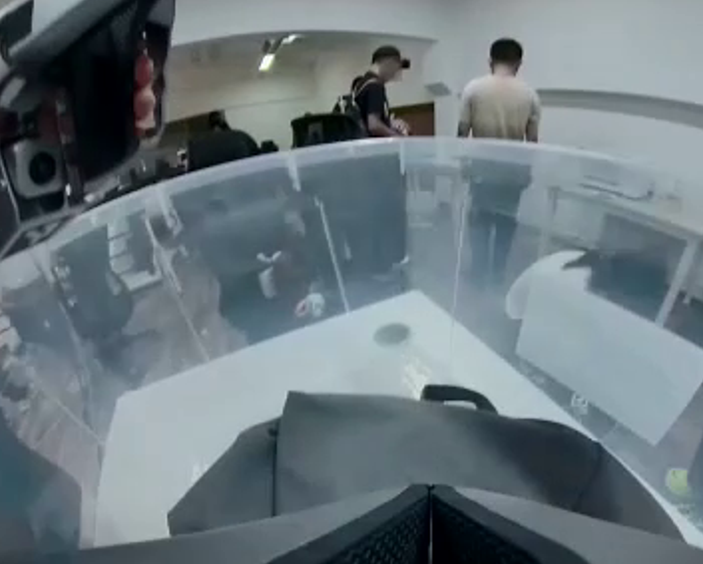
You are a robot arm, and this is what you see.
How far does the camera sit from the spot at x=638, y=128?
~1541 mm

How far away does the spot at x=449, y=134 sit from the point where this was shot?
~3593 mm

checking depth order, the spot at x=337, y=176 or the spot at x=431, y=96 nearer the camera?
the spot at x=337, y=176

which of the spot at x=295, y=200 and the spot at x=632, y=301 does the camera see from farther away
the spot at x=295, y=200

In this image, is the spot at x=166, y=463 over 160 mm away from the camera?
yep

Measure how far the spot at x=431, y=96 and the spot at x=295, y=200 are from each other.
~4094 mm

